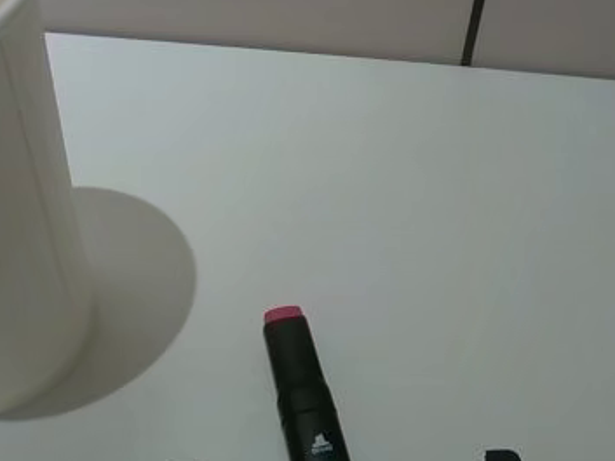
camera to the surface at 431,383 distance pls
It's about 21.5 cm away.
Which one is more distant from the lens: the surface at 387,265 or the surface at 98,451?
The surface at 387,265 sits farther back.
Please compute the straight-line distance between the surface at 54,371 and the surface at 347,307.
It's about 9.6 cm.
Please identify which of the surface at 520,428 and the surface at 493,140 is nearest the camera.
Closer: the surface at 520,428
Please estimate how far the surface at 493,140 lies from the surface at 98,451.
They're about 19.6 cm apart.
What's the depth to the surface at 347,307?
Roughly 23.4 cm.
